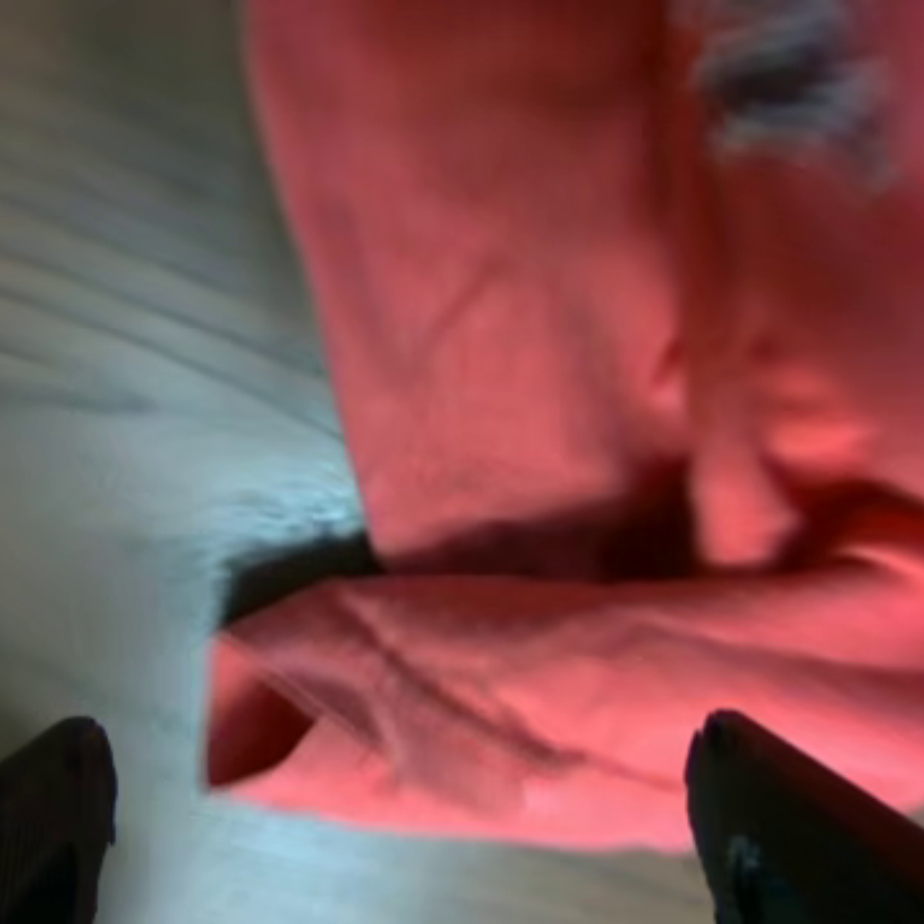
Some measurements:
Compute the distance along the gripper's forward axis from the finger tips to the orange cloth at pixel (781, 414). Roughly is fine.
Around 2 in
For alignment with the orange cloth at pixel (781, 414), is a rightward move of the end effector required?
Yep
